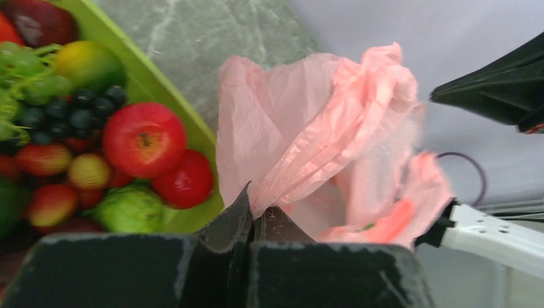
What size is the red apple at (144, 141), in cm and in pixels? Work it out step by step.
Real size: about 7.3 cm
Edges: (144, 102), (144, 178)
Apparent size = 178 - 102 = 76 px
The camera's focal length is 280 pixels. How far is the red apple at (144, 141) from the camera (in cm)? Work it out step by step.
Depth = focal length * real size / apparent size = 280 * 7.3 / 76 = 26.9 cm
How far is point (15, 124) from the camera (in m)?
0.221
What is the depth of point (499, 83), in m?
0.239
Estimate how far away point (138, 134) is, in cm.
25.4
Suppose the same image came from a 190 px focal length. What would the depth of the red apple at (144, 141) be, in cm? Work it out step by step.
Depth = focal length * real size / apparent size = 190 * 7.3 / 76 = 18.2 cm
